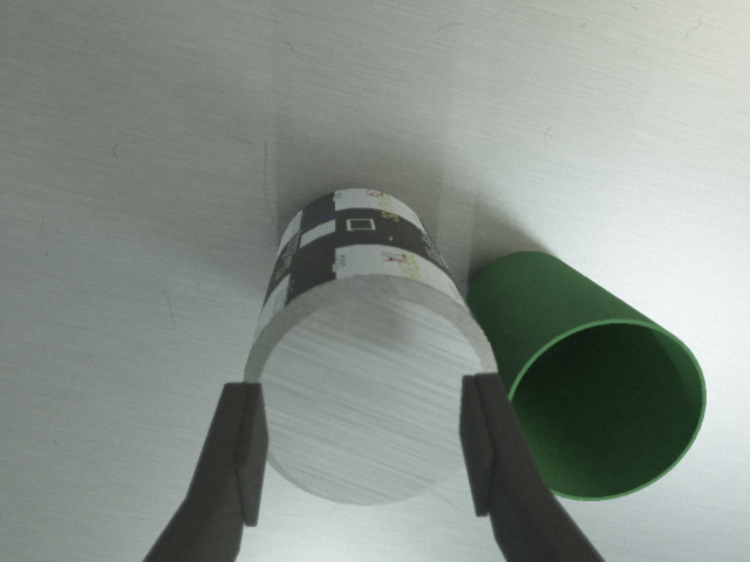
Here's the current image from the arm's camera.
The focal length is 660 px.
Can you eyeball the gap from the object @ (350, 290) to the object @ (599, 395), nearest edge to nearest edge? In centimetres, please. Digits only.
1.2
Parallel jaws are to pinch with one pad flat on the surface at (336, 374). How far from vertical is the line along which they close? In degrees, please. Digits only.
0
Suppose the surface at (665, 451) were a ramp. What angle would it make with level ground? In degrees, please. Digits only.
87
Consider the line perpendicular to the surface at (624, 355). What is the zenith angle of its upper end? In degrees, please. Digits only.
87
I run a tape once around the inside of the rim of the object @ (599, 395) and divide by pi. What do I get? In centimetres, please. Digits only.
6.1
